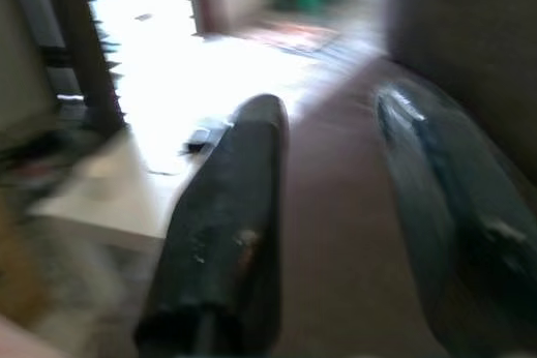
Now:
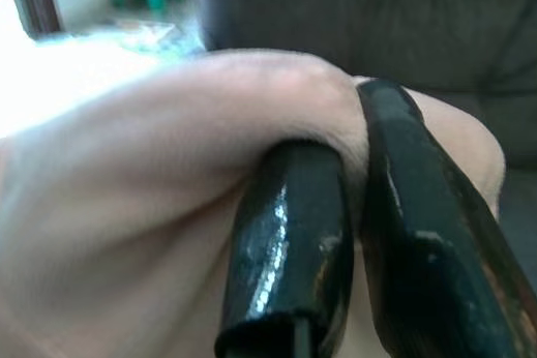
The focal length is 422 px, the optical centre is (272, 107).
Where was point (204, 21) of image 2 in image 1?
[388, 22]
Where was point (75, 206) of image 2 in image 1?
out of view
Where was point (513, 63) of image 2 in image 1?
out of view
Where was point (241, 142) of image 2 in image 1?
moved
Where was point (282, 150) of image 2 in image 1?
moved
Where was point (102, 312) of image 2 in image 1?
out of view
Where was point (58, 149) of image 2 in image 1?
out of view
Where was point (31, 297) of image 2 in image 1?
out of view
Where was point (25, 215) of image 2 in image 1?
out of view
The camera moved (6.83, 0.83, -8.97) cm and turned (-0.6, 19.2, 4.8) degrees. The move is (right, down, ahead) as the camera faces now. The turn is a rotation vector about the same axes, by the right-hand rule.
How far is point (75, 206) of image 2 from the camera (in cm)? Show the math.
In image 1: out of view, so can't triangulate
Depth by eye: about 7.7 cm
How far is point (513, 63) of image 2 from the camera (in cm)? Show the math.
In image 1: out of view, so can't triangulate
Depth by eye: about 72.5 cm
